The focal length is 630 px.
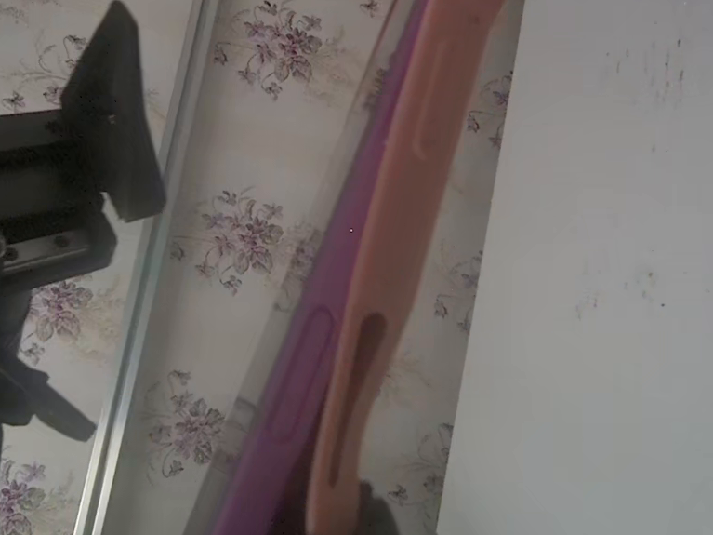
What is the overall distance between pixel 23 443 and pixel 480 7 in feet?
2.552

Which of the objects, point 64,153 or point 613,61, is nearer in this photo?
point 64,153

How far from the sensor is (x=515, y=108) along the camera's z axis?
2.452 feet

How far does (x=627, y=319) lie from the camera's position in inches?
19.83

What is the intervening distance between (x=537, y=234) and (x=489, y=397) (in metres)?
0.170

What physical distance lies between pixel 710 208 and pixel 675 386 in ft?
0.372

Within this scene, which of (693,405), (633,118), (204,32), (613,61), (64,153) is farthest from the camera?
(204,32)

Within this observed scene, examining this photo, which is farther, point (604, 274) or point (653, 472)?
point (604, 274)

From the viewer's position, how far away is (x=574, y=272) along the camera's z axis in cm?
57.7

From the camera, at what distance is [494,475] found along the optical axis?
26.28 inches

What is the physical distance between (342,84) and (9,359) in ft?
1.920

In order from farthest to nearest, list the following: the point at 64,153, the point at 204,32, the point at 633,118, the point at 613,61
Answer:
1. the point at 204,32
2. the point at 613,61
3. the point at 633,118
4. the point at 64,153

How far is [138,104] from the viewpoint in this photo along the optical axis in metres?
0.230

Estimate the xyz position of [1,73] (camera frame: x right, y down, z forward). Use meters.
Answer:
(-0.416, -0.212, 0.688)

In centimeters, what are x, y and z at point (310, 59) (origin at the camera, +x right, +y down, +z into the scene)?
(-5.9, -25.1, 77.6)

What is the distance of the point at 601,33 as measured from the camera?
589mm

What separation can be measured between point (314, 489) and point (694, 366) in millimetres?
408

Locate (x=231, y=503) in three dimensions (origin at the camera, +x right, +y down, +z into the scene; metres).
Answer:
(-0.018, 0.031, 0.095)

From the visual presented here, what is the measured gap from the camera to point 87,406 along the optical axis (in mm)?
735

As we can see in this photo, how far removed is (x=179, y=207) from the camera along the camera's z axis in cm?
74.9

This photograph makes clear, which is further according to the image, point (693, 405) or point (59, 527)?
point (59, 527)

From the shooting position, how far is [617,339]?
1.672ft

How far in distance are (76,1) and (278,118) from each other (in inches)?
10.87
